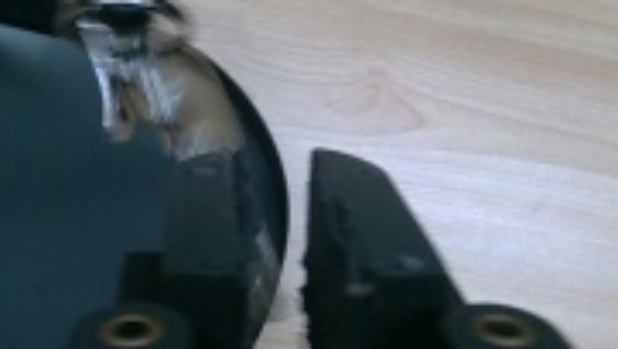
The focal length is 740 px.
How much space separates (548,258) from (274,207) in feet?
0.344

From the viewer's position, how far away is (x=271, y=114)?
0.291 metres

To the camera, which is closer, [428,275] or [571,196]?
[428,275]

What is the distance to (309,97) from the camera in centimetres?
29.3

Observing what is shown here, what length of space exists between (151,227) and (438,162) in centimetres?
11.3

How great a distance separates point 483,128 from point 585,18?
0.062m

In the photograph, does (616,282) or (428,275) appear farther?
(616,282)

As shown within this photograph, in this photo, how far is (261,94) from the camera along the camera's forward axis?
292 millimetres

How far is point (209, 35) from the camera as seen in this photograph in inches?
11.54

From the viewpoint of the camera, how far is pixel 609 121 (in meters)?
0.305

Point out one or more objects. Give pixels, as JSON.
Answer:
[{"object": "key", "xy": [148, 90]}]

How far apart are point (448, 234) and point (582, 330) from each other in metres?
0.060

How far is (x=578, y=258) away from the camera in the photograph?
295mm

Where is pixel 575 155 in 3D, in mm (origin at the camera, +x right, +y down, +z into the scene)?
(101, -7, 301)

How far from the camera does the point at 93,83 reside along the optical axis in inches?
11.17

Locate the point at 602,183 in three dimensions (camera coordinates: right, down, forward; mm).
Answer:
(111, 3, 300)

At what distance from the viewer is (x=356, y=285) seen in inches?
3.04

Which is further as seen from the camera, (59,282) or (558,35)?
(558,35)
